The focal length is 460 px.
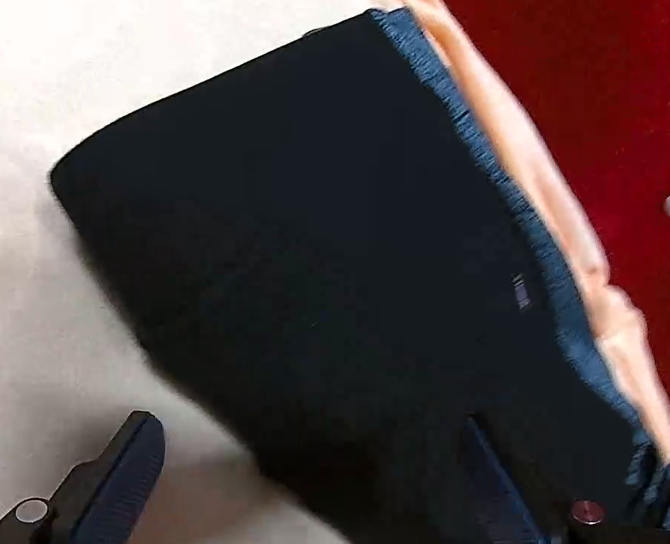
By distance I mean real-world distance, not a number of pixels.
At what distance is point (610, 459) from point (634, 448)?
0.135ft

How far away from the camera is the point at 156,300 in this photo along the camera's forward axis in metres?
0.134

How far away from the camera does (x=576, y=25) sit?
229mm

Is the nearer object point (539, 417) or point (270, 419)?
point (270, 419)

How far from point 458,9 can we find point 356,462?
0.874 feet

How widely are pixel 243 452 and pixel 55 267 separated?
0.085 metres

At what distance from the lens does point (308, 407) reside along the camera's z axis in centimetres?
15.1

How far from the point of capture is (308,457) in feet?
0.500

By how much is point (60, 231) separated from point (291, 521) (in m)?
0.126

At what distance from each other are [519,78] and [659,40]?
10.3cm

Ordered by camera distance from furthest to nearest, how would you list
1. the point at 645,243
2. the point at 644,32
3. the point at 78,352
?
the point at 645,243 → the point at 644,32 → the point at 78,352

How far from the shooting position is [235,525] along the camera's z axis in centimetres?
13.5

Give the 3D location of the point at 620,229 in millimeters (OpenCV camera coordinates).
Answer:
(225, -36, 313)

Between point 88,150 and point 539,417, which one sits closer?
point 88,150

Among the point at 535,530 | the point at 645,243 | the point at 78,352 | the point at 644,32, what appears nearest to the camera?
the point at 535,530

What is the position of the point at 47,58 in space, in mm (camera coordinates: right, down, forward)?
(-99, -76, 126)

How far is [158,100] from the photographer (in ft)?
0.492

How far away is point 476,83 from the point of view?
10.73 inches

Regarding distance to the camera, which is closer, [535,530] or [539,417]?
[535,530]

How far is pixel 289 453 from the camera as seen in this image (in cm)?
15.1

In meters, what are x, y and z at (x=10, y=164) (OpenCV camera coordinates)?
(-0.100, -0.035, 0.114)

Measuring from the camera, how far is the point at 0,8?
0.383 feet
